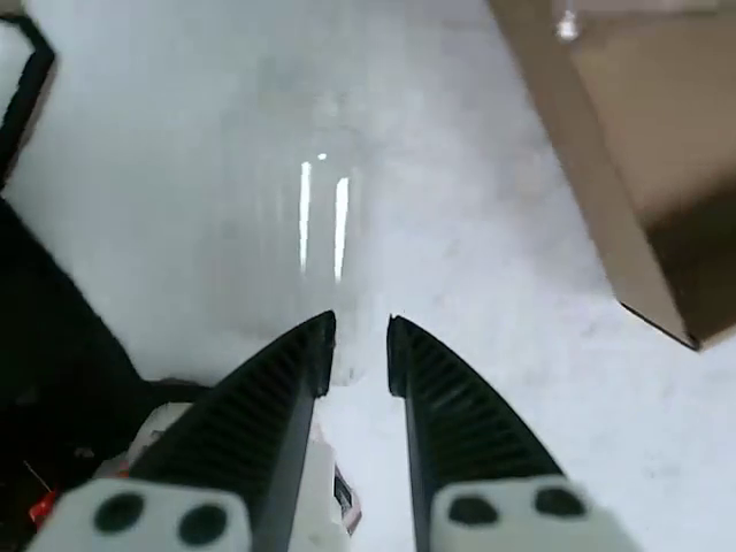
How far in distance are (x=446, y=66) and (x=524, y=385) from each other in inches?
5.62

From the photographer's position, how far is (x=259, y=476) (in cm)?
8.6

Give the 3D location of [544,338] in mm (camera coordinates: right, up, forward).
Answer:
(73, -28, 232)

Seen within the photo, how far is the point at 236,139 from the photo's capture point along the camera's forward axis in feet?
0.690

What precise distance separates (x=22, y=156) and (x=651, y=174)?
25.6cm

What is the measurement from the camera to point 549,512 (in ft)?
0.250

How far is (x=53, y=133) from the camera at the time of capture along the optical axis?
207 millimetres

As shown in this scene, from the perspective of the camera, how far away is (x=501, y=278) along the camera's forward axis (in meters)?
0.226

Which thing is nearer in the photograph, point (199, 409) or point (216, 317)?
point (199, 409)

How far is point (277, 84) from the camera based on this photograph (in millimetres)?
206

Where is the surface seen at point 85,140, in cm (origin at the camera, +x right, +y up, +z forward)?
(-11.8, 5.4, 20.8)

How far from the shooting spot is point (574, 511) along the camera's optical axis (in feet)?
0.252

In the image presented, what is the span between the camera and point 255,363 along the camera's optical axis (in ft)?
0.372

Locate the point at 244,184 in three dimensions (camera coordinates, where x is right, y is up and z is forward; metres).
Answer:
(-0.057, 0.038, 0.215)

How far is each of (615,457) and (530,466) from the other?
0.618 feet

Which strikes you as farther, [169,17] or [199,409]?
[169,17]

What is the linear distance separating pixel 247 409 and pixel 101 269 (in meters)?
0.154

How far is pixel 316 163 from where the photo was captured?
0.213m

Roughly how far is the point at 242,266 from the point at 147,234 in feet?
0.132

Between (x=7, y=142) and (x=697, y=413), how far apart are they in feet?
1.043
